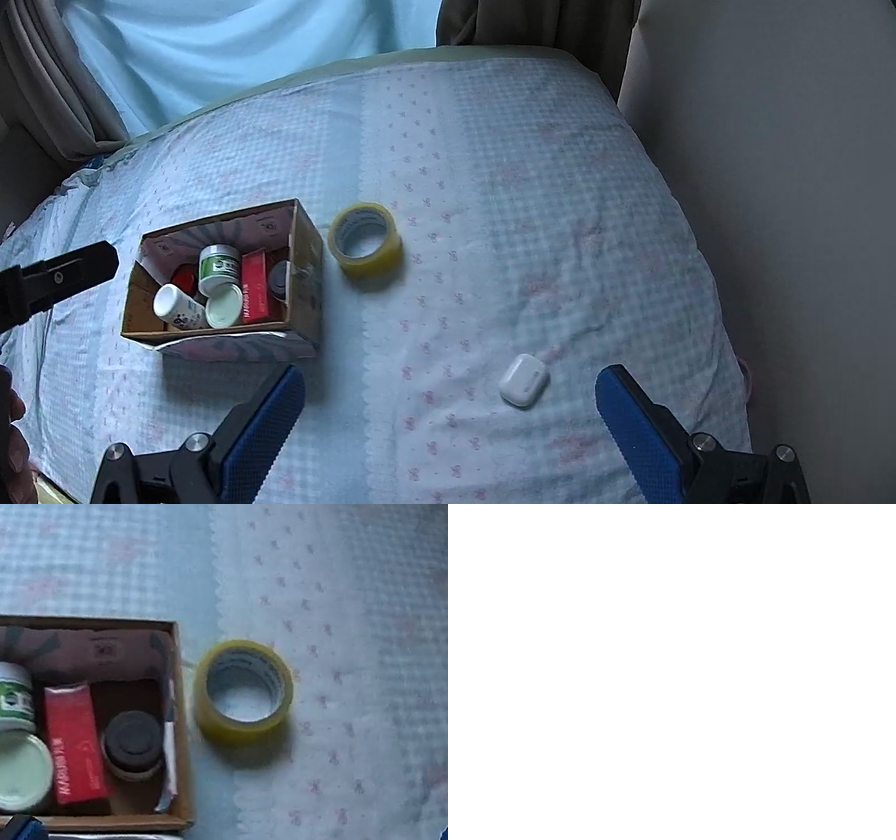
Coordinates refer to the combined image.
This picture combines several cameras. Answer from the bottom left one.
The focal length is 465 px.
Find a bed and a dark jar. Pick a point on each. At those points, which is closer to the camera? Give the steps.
Bed: pixel (321, 546), depth ~ 58.9 cm
Dark jar: pixel (134, 745), depth ~ 37.3 cm
Comparison: 37.3 < 58.9
Closer to the camera: dark jar
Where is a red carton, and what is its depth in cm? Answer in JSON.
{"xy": [74, 747], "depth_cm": 36.7}
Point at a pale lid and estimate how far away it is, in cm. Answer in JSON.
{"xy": [13, 771], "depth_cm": 34.7}
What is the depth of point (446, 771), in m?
0.484
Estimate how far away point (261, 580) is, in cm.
53.9
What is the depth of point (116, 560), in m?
0.506
